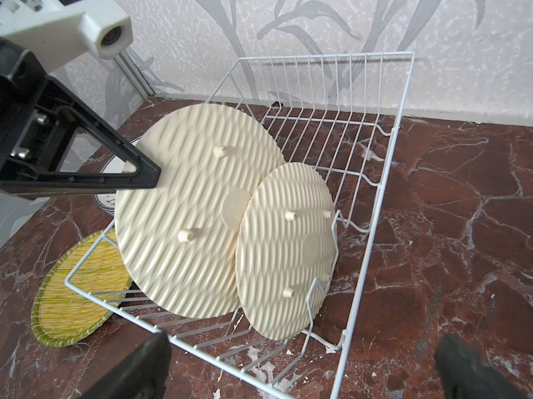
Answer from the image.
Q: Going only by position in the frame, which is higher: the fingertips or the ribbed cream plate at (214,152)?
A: The ribbed cream plate at (214,152).
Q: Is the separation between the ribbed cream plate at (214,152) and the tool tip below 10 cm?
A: No.
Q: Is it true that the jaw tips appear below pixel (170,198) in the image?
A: Yes.
